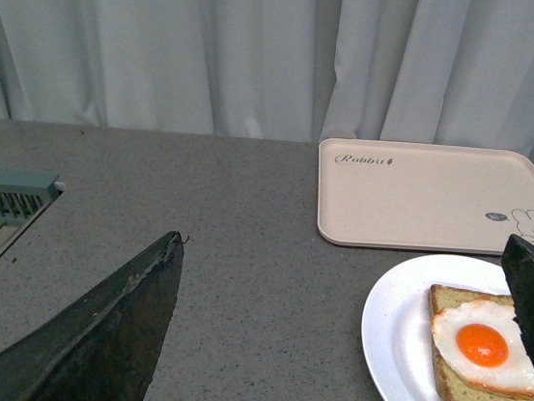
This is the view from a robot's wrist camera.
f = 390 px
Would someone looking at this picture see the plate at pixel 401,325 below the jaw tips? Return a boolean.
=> true
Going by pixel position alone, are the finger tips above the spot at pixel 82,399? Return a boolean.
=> true
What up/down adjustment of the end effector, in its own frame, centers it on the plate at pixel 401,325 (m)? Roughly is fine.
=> 0.25 down
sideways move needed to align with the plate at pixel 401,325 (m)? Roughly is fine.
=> 0.09 to the right
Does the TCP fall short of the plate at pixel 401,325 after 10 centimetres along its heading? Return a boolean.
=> true
